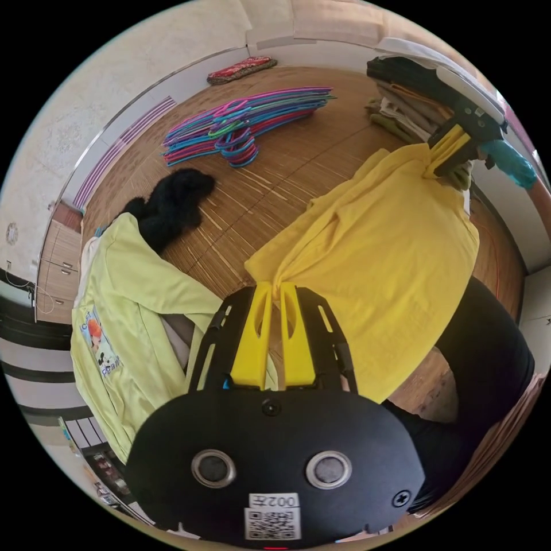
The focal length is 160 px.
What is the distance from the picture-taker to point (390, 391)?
0.148m

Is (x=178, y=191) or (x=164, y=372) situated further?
(x=178, y=191)

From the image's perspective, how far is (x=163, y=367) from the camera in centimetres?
17.3

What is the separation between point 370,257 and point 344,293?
2.47 inches

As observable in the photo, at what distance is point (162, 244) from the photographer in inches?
10.41

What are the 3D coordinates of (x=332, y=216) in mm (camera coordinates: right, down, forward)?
(75, -89, 212)

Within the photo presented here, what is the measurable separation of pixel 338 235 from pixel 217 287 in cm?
19.0

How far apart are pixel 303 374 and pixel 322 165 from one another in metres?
0.332

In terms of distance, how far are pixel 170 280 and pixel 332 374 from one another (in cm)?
23.0

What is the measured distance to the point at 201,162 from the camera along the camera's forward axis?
13.20 inches

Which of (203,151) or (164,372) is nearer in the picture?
(164,372)

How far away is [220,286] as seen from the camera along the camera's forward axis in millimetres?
236

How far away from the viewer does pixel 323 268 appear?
0.204 metres

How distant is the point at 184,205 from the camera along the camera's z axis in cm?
25.0

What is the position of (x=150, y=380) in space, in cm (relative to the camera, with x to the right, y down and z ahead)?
(-19.5, 15.2, 17.0)

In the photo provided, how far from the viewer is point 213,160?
0.324m

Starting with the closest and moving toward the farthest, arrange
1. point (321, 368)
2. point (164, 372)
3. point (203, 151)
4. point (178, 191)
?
1. point (321, 368)
2. point (164, 372)
3. point (178, 191)
4. point (203, 151)

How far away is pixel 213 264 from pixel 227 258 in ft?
0.085

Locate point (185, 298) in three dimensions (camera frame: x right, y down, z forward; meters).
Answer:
(-0.122, 0.024, 0.192)

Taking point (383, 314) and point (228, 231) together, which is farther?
point (228, 231)

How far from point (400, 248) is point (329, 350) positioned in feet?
0.685

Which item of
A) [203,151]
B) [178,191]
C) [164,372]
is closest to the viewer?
[164,372]

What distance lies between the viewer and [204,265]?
250mm
